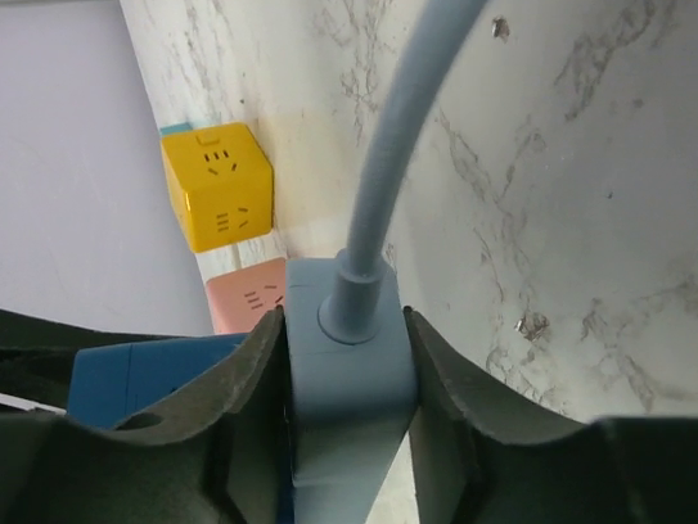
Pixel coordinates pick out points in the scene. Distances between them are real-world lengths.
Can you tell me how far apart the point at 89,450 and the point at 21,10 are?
0.95m

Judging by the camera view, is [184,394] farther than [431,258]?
No

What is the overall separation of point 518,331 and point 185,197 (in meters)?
0.22

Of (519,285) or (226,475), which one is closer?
(226,475)

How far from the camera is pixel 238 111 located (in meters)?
0.36

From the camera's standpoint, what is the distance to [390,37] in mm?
171

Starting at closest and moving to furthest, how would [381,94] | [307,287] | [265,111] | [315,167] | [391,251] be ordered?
1. [307,287]
2. [381,94]
3. [391,251]
4. [315,167]
5. [265,111]

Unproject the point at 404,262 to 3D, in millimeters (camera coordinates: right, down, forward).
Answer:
(23, 0, 208)

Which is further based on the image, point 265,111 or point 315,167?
point 265,111

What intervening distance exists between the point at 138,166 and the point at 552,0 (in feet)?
2.73

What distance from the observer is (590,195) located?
0.385 ft

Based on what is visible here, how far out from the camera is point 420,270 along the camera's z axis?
0.648 feet

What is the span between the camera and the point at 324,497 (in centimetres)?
13.2

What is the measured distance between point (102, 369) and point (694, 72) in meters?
0.16

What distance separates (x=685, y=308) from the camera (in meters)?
0.10

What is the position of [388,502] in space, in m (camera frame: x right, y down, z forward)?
(0.025, 0.150, 0.314)

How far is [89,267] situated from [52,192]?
0.13 meters

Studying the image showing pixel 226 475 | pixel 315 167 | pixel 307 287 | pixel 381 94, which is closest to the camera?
pixel 226 475

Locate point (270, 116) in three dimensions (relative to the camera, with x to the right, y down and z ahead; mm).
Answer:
(-47, -88, 301)

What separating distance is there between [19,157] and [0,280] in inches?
7.51

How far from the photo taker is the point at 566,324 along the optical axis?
136mm

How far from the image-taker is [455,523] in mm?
74

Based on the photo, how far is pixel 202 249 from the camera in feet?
1.13
